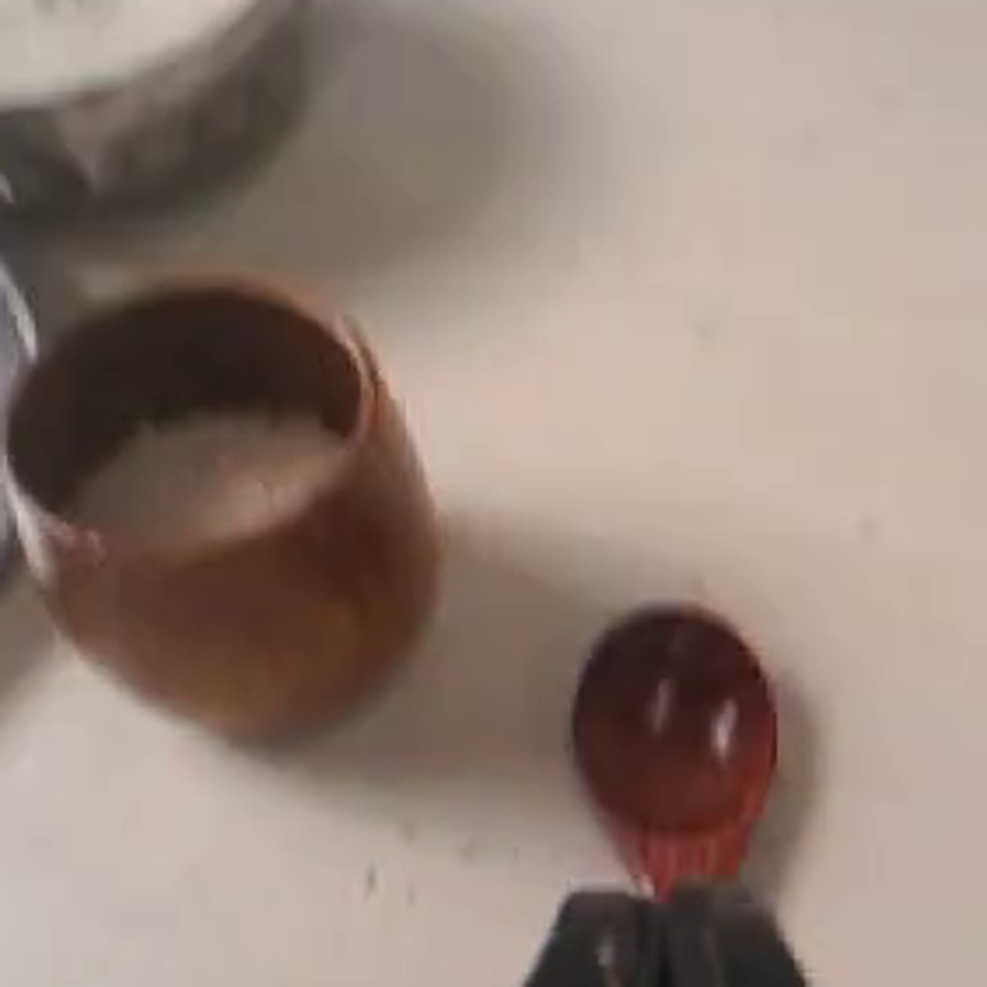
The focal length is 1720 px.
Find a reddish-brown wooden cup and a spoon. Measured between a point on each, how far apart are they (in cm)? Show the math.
Reddish-brown wooden cup: at (250, 631), depth ≈ 30.9 cm
Spoon: at (670, 701), depth ≈ 34.3 cm
Gap in the image plane ≈ 7.7 cm
Depth gap = 34.3 − 30.9 = 3.4 cm
Straight-line distance = √(gap in the image plane² + depth gap²) = √(7.7² + 3.4²) = 8.4 cm
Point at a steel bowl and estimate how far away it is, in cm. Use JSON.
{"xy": [134, 134], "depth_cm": 40.0}
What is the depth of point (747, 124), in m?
0.46
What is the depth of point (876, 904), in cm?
33.5
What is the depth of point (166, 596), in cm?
30.0
